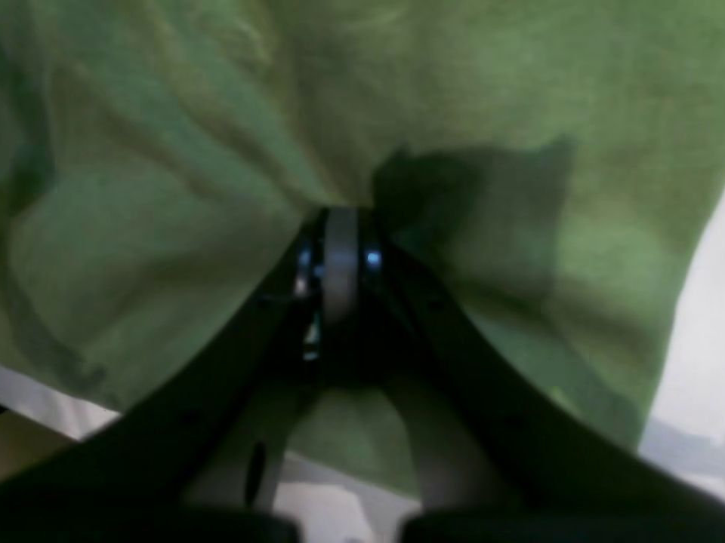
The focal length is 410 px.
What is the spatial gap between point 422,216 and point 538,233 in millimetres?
29

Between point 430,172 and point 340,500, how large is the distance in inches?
5.00

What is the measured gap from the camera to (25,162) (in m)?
0.153

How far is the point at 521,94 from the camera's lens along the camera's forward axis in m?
0.097

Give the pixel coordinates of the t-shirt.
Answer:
[167, 189]

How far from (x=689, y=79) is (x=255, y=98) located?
104 millimetres

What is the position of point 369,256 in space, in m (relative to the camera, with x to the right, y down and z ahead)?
(0.002, -0.003, 0.094)

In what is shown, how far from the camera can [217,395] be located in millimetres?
60

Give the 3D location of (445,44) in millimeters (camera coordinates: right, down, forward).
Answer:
(19, -53, 97)

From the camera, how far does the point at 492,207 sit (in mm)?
106

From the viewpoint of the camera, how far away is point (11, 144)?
151 mm

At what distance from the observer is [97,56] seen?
12.7 cm

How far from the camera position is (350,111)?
10.9 centimetres

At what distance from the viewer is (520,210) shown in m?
0.104

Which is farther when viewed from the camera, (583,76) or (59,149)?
(59,149)

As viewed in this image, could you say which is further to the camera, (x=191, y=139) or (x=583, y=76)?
(x=191, y=139)

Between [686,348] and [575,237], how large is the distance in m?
0.039

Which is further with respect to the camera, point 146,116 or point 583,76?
point 146,116
